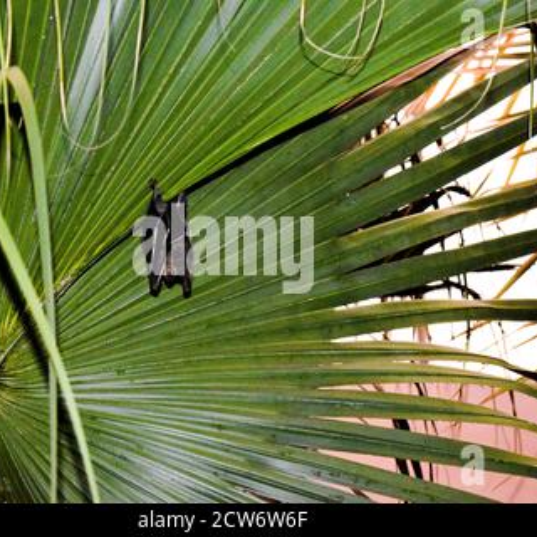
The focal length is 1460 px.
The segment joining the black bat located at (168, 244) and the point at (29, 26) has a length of 0.25 m.
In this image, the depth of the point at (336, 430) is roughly 1.37 m.
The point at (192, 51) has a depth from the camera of 1.40 m.
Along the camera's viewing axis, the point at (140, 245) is 1.45 m out.
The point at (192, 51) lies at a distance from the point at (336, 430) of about 0.39 m.
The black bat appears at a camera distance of 1.44 m.
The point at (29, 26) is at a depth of 1.36 m.
